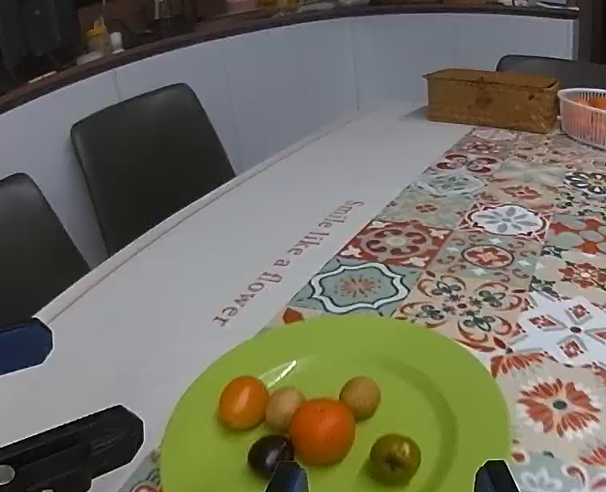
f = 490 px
**how far is it pixel <141, 18> to pixel <17, 356>
[millimetres]**
1701mm

**Is pixel <472, 127> nearer to the point the photo was taken from than pixel <474, 383>? Write 1 for yes and 0 for no.**
0

**what is distance of pixel <141, 18> to the camera
[millimetres]**
1550mm

**Looking at this photo, is pixel <17, 356> or pixel <509, 256> farther from where the picture was taken?**
Pixel <509, 256>

**Which object, pixel <404, 89> or pixel <227, 486>, has more distance to the camera?**
Pixel <404, 89>

**Estimate the distance that separates pixel <404, 89> and pixel <227, 486>. [millimetres]**
1915mm

